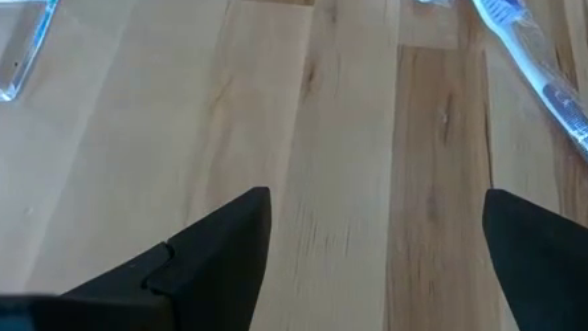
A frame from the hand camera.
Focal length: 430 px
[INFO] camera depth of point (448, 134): 18.5 cm.
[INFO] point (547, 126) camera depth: 18.3 cm.
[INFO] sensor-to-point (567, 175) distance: 17.4 cm.
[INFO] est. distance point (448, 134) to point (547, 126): 4.7 cm.
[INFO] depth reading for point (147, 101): 20.3 cm.
